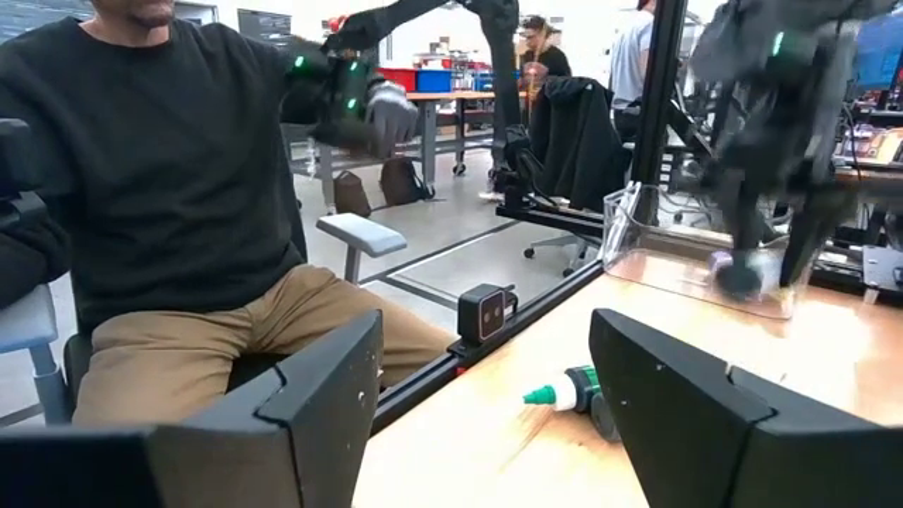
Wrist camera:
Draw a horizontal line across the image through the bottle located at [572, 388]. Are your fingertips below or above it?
above

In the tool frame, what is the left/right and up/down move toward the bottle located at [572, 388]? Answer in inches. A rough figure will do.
3 in to the right / 7 in down

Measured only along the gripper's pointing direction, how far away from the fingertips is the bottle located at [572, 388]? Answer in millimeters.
~196 mm

